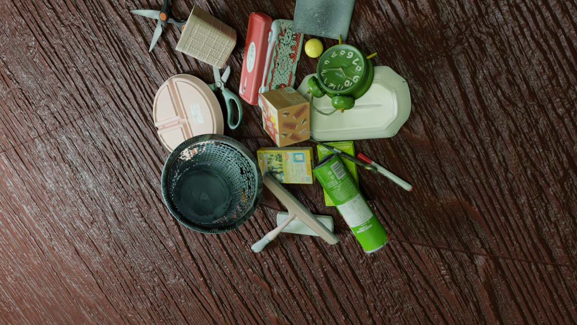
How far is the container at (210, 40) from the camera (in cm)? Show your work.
Edge pixels: (184, 24), (233, 49)
Actual size parallel to the image plane: about 12.3 cm
Size in the image = sqrt((233 - 184)^2 + (49 - 24)^2) = 55 px
Focal length: about 410 px
Distance from the camera = focal length * actual size / size in the image = 410 * 12.3 / 55 = 91.7 cm
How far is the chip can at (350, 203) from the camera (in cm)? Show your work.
Edge pixels: (323, 158), (380, 248)
Actual size parallel to the image plane: about 24.3 cm
Size in the image = sqrt((380 - 323)^2 + (248 - 158)^2) = 107 px
Distance from the camera = focal length * actual size / size in the image = 410 * 24.3 / 107 = 93.1 cm
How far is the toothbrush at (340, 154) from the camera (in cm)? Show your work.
Edge pixels: (309, 138), (376, 170)
Actual size parallel to the image plane: about 17.0 cm
Size in the image = sqrt((376 - 309)^2 + (170 - 138)^2) = 74 px
Distance from the camera = focal length * actual size / size in the image = 410 * 17.0 / 74 = 94.2 cm
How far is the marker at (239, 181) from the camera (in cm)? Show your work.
Edge pixels: (239, 161), (242, 201)
Actual size parallel to the image plane: about 10.6 cm
Size in the image = sqrt((242 - 239)^2 + (201 - 161)^2) = 40 px
Distance from the camera = focal length * actual size / size in the image = 410 * 10.6 / 40 = 108.7 cm
